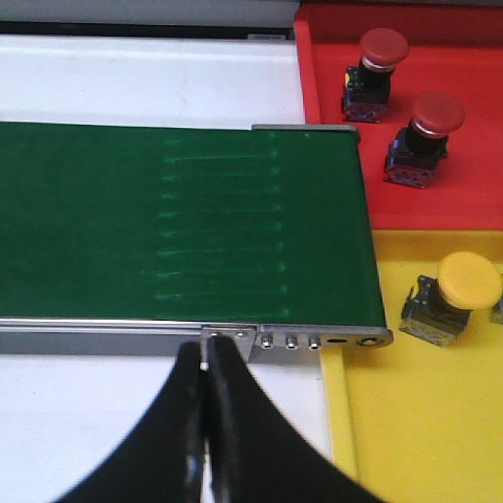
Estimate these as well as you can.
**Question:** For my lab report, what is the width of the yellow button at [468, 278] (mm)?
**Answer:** 36 mm.

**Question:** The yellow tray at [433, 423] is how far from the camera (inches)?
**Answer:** 13.2 in.

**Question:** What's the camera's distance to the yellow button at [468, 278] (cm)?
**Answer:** 30.3 cm.

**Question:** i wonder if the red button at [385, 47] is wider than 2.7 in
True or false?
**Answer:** False.

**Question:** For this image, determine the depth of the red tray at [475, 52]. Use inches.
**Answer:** 19.9 in.

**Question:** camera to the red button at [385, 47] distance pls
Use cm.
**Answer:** 40.0 cm.

